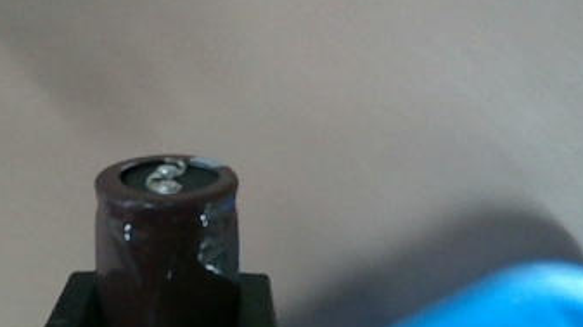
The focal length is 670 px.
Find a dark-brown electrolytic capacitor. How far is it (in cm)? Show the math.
Pixel: (166, 222)
Endpoints: (104, 312), (236, 312)
Size in pixels = 236 − 104 = 132 px
Real size ≈ 2.7 cm
Depth = focal length × real size / size in pixels = 670 × 2.7 / 132 = 13.7 cm
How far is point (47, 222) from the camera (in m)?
0.285
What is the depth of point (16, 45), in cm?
27.0
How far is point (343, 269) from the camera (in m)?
0.273
